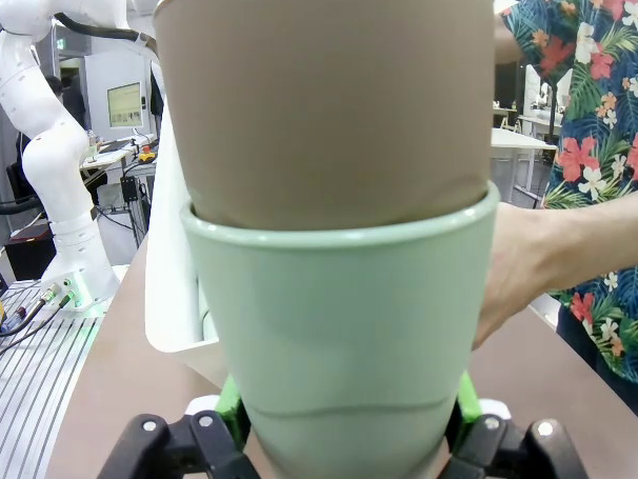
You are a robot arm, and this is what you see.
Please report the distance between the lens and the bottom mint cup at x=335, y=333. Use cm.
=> Maybe 7.1cm.
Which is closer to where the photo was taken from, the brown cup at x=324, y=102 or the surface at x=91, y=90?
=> It's the brown cup at x=324, y=102.
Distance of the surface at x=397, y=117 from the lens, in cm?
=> Around 5.9cm.
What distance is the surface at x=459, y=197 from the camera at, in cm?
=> Maybe 6.8cm.
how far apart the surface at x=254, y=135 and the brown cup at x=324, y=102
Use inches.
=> 0.5in or so.
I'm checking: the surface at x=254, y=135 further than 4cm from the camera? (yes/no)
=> yes
